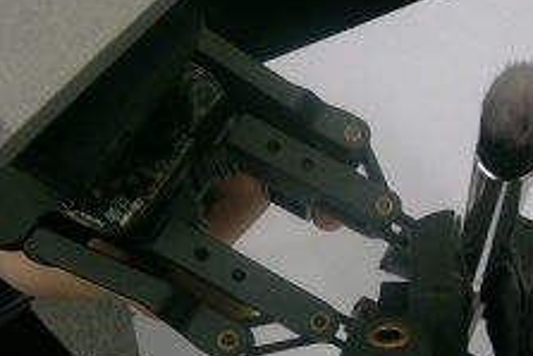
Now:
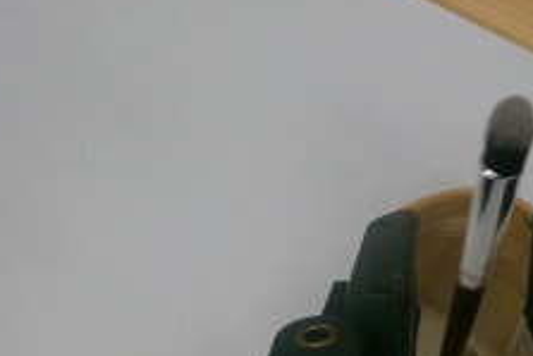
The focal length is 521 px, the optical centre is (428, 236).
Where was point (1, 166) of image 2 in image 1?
[471, 158]
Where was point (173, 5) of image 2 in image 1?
out of view
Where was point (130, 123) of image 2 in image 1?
out of view
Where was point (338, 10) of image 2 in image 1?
out of view
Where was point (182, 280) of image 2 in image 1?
out of view
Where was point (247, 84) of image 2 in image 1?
out of view
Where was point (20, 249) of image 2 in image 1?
hidden
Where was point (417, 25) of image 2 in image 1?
out of view
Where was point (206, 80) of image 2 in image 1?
out of view
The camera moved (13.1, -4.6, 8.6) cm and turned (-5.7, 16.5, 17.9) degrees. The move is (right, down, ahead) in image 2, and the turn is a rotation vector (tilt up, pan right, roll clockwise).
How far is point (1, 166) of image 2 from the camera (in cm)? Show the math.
In image 1: (471, 158)
Lens distortion: too large to triangulate
Estimated depth ≈ 27.9 cm
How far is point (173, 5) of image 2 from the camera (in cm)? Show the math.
In image 1: out of view, so can't triangulate
Estimated depth ≈ 33.6 cm
